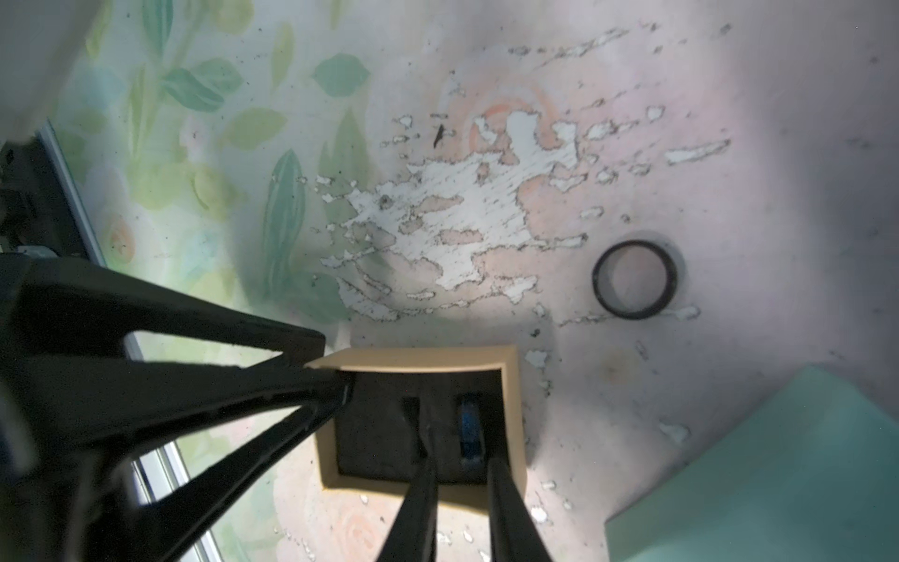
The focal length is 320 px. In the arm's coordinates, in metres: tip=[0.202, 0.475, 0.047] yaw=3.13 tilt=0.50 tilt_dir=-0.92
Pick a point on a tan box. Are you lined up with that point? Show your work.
Tan box: pixel (512, 419)
Going straight down, the gripper lands at: (475, 433)
Error right in the image ≈ 0.015 m
Error up in the image ≈ 0.009 m
Image right, in the arm's axes = (cos(yaw), sin(yaw)) = (cos(3.13), sin(3.13)) = (-1.000, 0.012)
Image up, in the arm's axes = (-sin(yaw), cos(yaw)) = (-0.012, -1.000)
Move = error right × image right + error up × image up = 0.015 × (-1.000, 0.012) + 0.009 × (-0.012, -1.000) = (-0.015, -0.009) m
Goal = tip + move = (0.202, 0.475) + (-0.015, -0.009) = (0.187, 0.466) m
Distance to move = √((-0.015)² + (-0.009)²) = 0.017 m
Lined up (within 0.02 m)? 0.017 < 0.02, so yes
